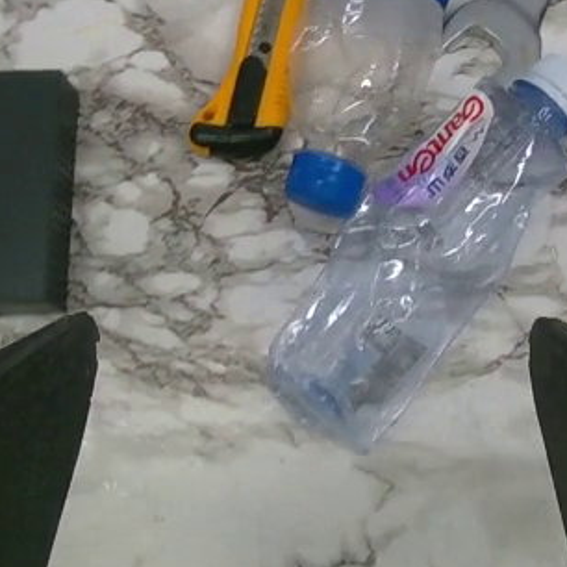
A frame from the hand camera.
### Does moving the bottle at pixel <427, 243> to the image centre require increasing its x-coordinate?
no

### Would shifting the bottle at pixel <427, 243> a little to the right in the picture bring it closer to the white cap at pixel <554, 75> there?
yes

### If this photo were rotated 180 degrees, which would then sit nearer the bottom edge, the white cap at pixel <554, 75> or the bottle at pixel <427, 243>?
the white cap

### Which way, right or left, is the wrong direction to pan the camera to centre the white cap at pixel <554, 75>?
left

